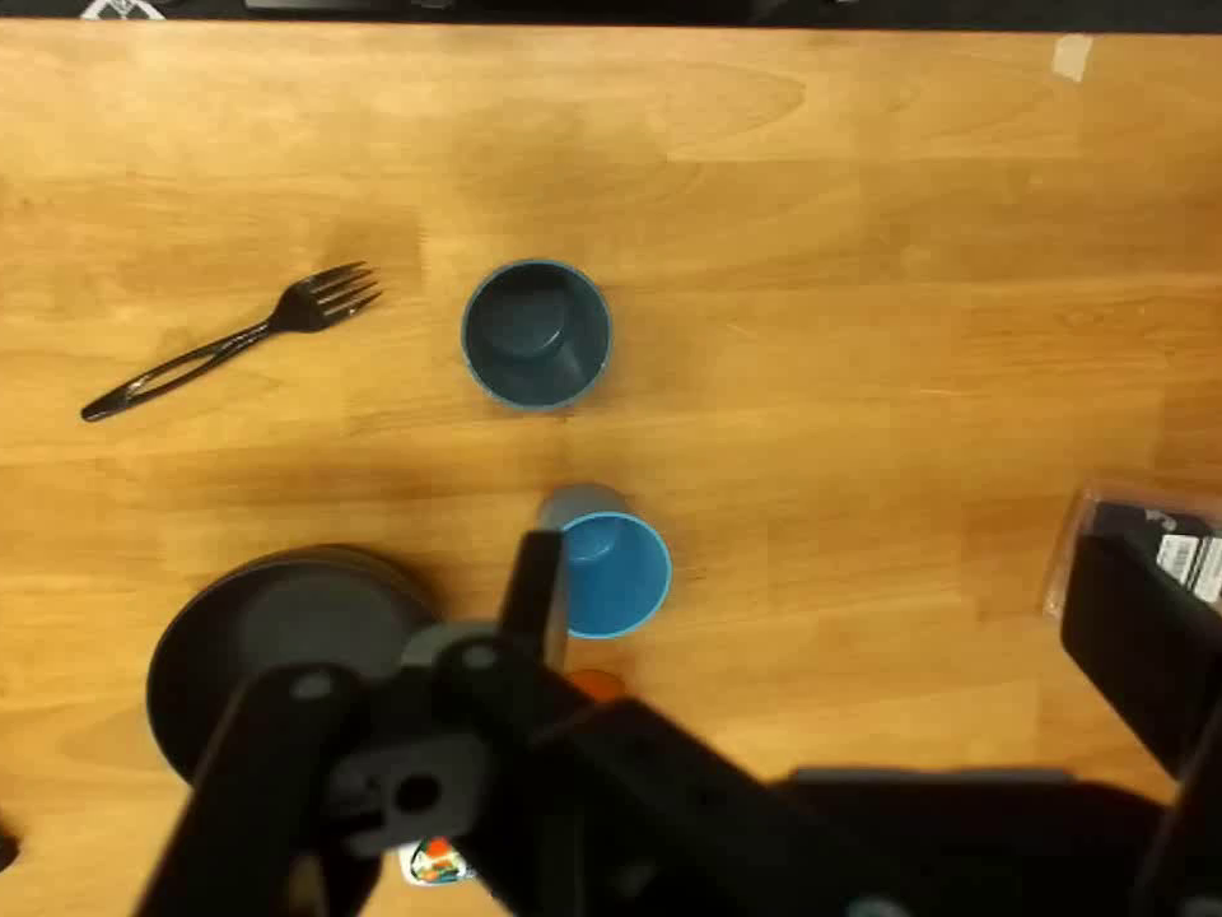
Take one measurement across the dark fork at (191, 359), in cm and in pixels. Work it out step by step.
Actual size ≈ 17.5 cm
Edge pixels: (80, 410), (372, 278)
Size in the image = sqrt((372 - 80)^2 + (410 - 278)^2) = 320 px
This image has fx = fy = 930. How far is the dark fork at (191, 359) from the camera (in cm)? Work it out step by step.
Distance from the camera = focal length * actual size / size in the image = 930 * 17.5 / 320 = 50.9 cm
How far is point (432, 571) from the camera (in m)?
0.588
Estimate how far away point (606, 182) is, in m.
0.537
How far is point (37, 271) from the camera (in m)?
0.491
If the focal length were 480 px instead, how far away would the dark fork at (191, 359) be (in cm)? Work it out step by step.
Distance from the camera = focal length * actual size / size in the image = 480 * 17.5 / 320 = 26.2 cm
